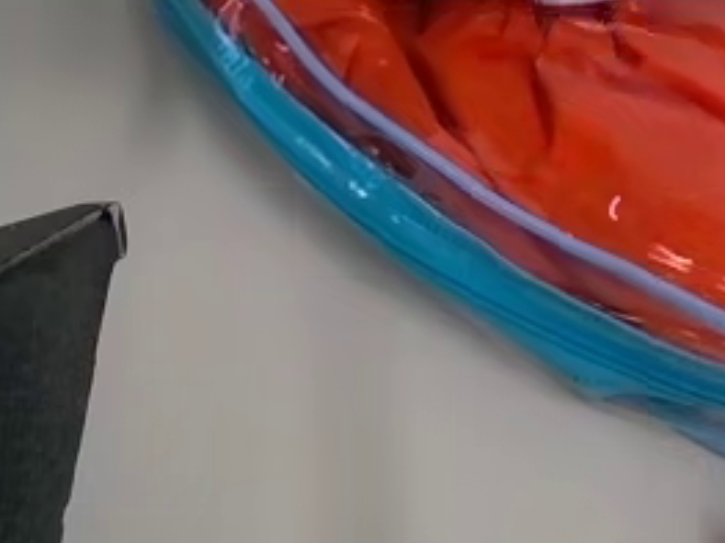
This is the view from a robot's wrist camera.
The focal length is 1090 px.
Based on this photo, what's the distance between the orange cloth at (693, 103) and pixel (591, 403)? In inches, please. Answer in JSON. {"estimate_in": 3.1}
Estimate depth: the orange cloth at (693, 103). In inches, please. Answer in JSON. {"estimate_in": 10.5}
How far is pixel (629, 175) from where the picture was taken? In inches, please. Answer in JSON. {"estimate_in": 9.7}
